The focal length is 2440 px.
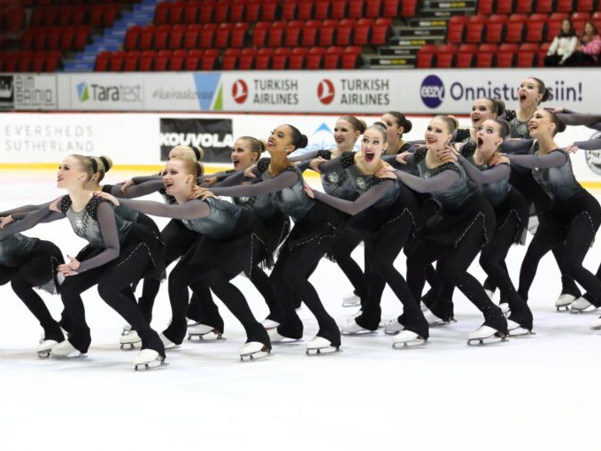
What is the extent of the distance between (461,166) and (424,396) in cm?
303

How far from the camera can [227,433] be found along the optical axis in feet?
34.8

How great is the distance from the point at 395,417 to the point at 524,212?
191 inches

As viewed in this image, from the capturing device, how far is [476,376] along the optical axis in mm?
12968

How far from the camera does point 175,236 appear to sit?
14888mm

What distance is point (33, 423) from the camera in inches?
431

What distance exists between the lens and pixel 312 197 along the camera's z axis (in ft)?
47.7

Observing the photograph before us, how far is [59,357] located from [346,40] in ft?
98.0

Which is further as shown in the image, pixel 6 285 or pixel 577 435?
pixel 6 285

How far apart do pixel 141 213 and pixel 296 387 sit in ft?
7.89

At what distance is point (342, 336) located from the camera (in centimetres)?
1565

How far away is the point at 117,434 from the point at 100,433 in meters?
0.08

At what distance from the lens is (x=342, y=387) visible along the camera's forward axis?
40.7 ft

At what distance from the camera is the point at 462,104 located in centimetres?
3777

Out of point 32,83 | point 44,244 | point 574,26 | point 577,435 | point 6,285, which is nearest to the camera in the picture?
point 577,435

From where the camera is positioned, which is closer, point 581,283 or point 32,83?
point 581,283

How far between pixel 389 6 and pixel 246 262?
30278 mm

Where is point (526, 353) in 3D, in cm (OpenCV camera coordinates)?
(133, 75, 1433)

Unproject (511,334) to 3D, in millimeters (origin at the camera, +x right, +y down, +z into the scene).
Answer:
(1332, 688, 15396)

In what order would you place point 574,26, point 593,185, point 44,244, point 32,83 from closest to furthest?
point 44,244, point 593,185, point 574,26, point 32,83

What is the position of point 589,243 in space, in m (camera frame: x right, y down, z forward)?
(1.86, 0.11, 15.70)

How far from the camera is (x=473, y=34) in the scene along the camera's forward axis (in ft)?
133

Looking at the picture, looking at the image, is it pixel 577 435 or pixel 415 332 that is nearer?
pixel 577 435
